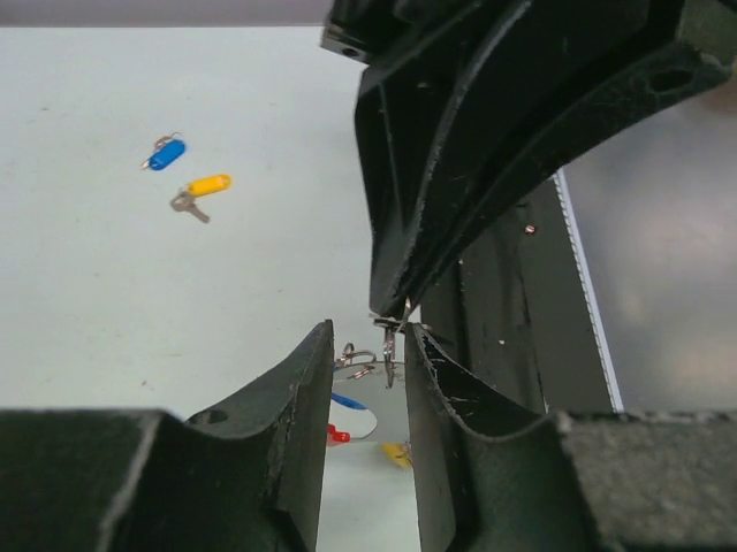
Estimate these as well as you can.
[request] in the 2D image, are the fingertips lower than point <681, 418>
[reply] No.
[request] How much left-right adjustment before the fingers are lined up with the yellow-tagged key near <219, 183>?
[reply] Looks like 17.0 cm left.
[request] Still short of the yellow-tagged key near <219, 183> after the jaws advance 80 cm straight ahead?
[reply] No
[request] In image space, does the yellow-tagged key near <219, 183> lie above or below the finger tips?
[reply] In the picture, the yellow-tagged key near <219, 183> is above the finger tips.
